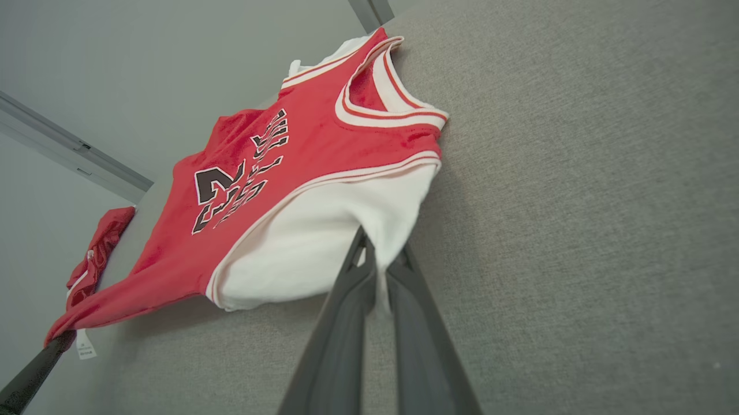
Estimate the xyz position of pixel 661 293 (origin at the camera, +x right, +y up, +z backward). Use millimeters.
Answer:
(118, -35, -111)

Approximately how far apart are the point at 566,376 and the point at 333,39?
765mm

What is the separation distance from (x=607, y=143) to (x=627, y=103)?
0.092 ft

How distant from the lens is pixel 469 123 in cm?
19.6

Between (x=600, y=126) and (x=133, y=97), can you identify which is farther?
(x=133, y=97)

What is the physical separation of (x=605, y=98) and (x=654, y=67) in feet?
0.100

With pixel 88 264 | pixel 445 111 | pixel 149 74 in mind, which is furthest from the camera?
pixel 149 74

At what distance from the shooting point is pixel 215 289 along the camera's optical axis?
0.159 metres

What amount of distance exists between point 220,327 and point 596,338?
0.255 m

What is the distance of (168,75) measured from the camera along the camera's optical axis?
0.746 m

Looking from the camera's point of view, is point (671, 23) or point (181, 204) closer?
point (671, 23)

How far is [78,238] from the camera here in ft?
2.539

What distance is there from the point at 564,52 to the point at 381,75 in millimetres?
141

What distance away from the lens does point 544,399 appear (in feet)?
0.394

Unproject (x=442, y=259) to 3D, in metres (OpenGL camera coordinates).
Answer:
(0.041, -0.030, -0.162)

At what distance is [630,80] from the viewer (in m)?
0.154

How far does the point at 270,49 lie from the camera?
70.2cm

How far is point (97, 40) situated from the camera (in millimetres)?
665

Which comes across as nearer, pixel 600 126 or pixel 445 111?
pixel 600 126

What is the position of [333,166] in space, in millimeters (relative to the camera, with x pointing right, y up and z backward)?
(-28, 30, -212)

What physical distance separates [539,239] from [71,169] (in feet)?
3.935

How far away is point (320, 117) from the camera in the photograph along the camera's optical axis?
271 millimetres

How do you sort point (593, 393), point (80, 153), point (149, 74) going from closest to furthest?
point (593, 393) → point (149, 74) → point (80, 153)
